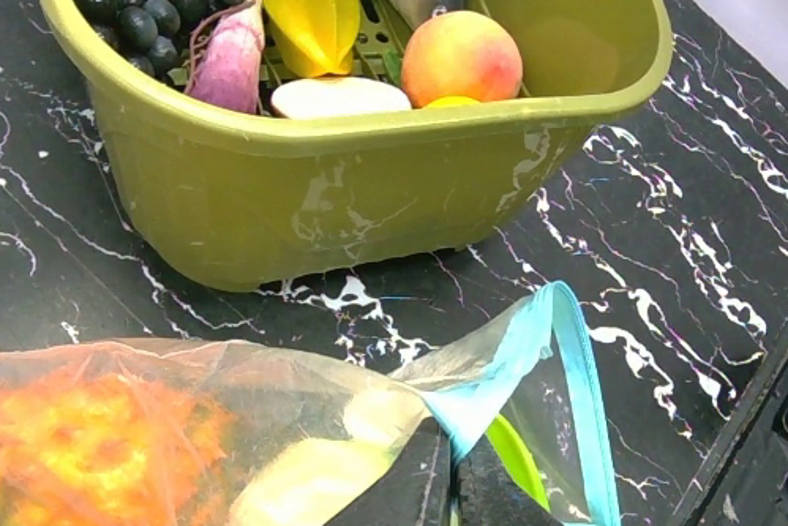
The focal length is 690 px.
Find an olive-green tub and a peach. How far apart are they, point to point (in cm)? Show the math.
Olive-green tub: at (264, 198), depth ≈ 28.2 cm
Peach: at (463, 59), depth ≈ 39.0 cm
Gap in the image plane ≈ 13.3 cm
Depth gap = 39.0 - 28.2 = 10.8 cm
Distance = √(gap in the image plane² + depth gap²) = √(13.3² + 10.8²) = 17.1 cm
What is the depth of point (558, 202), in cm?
49.6
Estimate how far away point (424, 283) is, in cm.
43.0
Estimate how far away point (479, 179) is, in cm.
33.5
